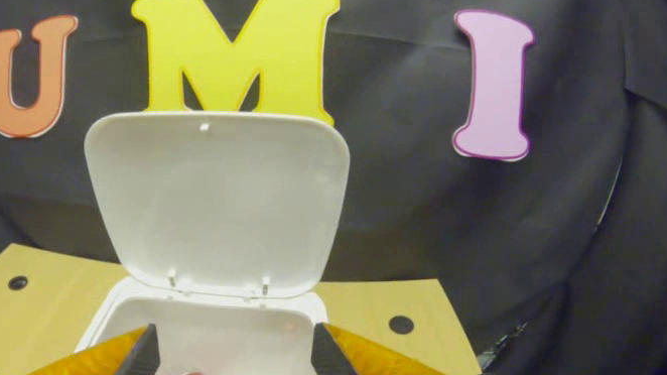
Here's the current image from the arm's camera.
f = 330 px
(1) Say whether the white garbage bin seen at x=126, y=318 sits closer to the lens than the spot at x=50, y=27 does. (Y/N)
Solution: Y
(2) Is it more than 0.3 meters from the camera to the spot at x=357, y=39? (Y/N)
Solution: Y
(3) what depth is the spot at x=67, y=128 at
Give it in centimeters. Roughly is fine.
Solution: 46 centimeters
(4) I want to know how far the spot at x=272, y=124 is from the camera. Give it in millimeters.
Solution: 195 millimeters
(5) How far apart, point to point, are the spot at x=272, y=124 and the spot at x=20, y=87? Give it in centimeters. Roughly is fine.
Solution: 66 centimeters
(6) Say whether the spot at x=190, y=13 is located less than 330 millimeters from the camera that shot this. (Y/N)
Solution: N
